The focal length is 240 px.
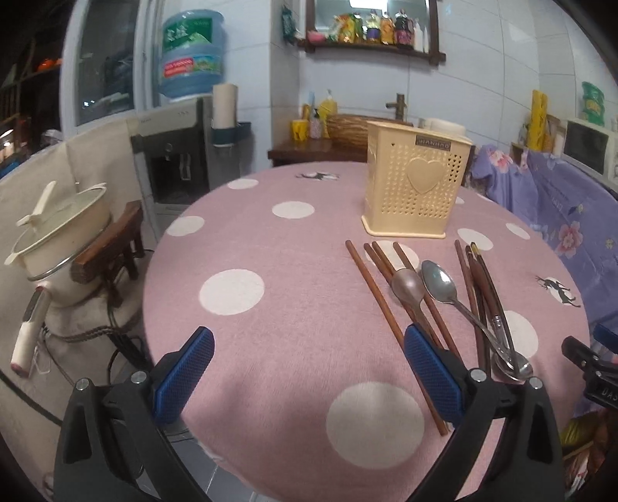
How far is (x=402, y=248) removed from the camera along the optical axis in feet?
0.992

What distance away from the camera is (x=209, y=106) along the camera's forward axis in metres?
0.651

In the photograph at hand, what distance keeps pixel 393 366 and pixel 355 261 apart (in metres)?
0.138

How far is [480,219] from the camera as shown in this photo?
0.400m

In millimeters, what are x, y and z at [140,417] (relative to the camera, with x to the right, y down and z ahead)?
(-49, 46, 43)

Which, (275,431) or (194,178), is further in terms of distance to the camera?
(194,178)

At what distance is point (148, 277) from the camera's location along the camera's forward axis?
0.248 metres

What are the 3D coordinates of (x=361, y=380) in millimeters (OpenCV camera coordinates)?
(39, 91, 159)

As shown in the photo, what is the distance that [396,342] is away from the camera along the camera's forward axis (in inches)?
7.34

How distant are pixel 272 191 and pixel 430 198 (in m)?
0.306

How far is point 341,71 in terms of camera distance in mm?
958

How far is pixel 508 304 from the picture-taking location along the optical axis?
0.210 metres

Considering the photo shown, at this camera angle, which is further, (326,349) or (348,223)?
(348,223)

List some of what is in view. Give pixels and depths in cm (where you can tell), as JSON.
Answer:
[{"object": "water dispenser", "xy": [178, 155]}, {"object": "steel spoon", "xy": [440, 284], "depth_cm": 22.5}, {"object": "round pink polka-dot table", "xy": [270, 328], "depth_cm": 20.0}, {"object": "pinkish spoon", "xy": [406, 288], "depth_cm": 21.4}, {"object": "cream perforated utensil holder", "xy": [415, 193], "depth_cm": 28.8}, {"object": "cream pot", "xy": [58, 247]}]

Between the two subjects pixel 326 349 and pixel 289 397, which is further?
pixel 326 349

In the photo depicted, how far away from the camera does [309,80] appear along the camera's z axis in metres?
1.023

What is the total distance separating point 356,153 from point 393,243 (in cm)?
64.2

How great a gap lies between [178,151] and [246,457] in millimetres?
912
